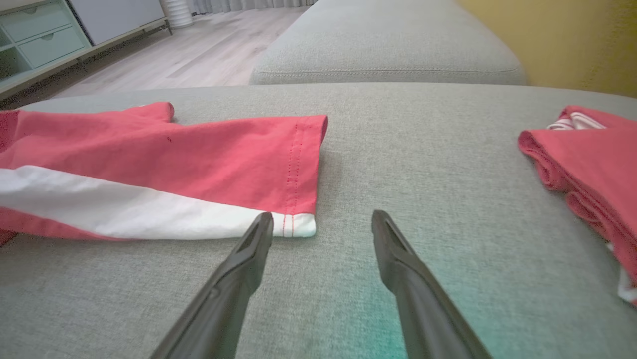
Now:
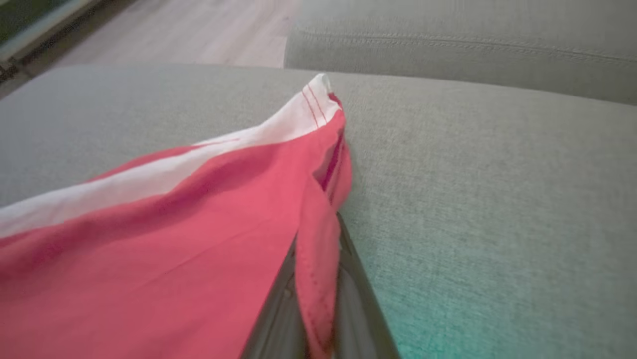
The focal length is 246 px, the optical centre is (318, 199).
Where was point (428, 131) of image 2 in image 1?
[348, 92]
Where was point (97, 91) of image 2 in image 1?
[102, 99]
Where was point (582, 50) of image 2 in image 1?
[439, 69]
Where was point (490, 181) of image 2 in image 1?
[381, 103]
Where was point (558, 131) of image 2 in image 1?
[416, 87]
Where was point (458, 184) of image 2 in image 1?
[365, 105]
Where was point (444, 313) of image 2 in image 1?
[363, 141]
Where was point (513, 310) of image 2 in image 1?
[396, 136]
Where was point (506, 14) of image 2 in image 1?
[392, 54]
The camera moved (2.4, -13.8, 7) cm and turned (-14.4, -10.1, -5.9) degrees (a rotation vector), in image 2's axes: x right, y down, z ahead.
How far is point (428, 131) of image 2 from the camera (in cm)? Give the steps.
Same point in image 1: (348, 92)
Lens distortion: small
Corrected for the turn = (348, 92) rotated by (14.4, 10.1, 5.9) degrees = (420, 7)
Disparity in y = 7 - 131 = -124 px
Pixels from centre = 7 - 199 = -192 px
Depth = (focal length × move down - pixels from centre × move ahead) / disparity = (246 × (-13.8) - (-192) × 7) / (-124) = (-3394.8 - (-1344)) / (-124) = -2050.8 / (-124) = 16.5 cm
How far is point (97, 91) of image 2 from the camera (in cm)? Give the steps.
Same point in image 1: (102, 99)
Lens distortion: too large to triangulate
Depth ≈ 27.6 cm
